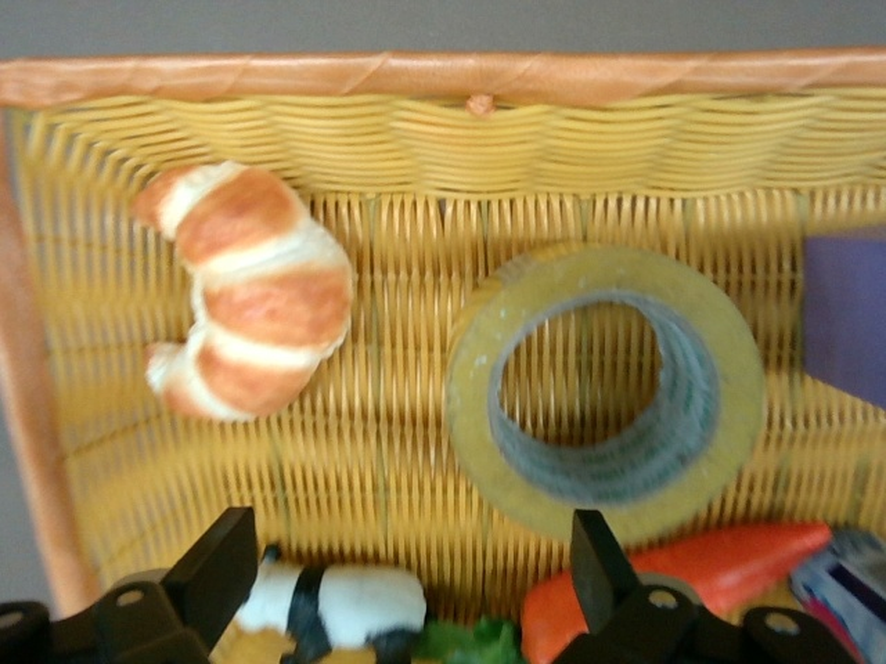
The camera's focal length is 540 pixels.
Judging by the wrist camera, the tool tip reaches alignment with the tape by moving up.
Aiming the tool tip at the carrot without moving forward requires 13.8 centimeters right and 3.9 centimeters down.
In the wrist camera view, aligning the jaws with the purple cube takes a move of 16.2 centimeters right and 6.6 centimeters up.
